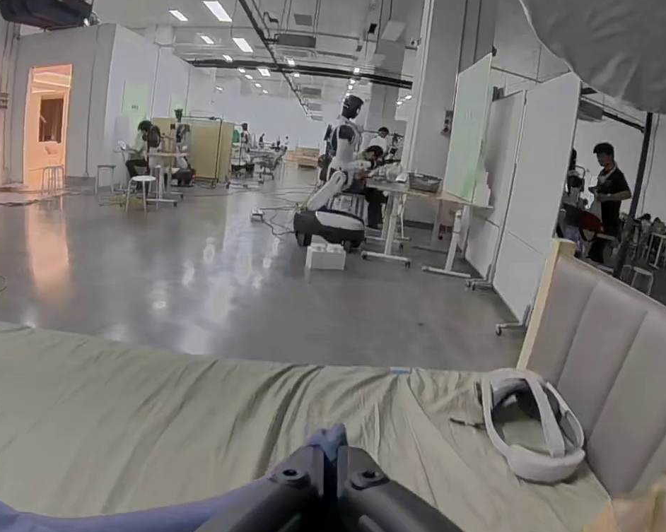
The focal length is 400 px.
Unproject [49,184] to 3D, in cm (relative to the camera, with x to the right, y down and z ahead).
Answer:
(-476.8, -144.5, 562.9)

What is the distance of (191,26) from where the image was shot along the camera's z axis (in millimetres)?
6285

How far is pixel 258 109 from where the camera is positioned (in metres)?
6.496

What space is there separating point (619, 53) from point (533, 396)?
0.819m

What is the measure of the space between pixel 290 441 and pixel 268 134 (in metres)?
6.523

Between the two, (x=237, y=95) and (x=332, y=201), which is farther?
(x=237, y=95)

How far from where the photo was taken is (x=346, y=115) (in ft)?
12.271

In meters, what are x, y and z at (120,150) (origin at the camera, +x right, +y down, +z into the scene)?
(-3.463, -1.924, 5.862)

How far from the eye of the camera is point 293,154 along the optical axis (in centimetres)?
654.0

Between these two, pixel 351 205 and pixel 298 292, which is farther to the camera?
pixel 351 205

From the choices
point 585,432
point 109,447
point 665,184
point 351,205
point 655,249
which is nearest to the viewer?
point 109,447

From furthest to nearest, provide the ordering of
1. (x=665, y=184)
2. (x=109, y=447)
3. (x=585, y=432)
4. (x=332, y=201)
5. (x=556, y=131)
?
(x=665, y=184) → (x=332, y=201) → (x=556, y=131) → (x=585, y=432) → (x=109, y=447)

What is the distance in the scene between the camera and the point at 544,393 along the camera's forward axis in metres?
0.704

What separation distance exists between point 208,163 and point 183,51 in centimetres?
231.9

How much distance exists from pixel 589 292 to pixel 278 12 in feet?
25.407

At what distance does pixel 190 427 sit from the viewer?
665mm

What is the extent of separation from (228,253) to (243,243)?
38.6cm

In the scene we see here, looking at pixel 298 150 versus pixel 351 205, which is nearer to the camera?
pixel 351 205

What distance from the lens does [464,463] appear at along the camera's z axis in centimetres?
65.0

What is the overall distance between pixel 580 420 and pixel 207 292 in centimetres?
238.7

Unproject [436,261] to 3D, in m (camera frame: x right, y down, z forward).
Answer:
(1.070, -0.049, 4.076)

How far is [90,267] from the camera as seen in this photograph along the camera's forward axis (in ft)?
9.093

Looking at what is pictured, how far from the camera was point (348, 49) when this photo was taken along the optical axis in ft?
21.878
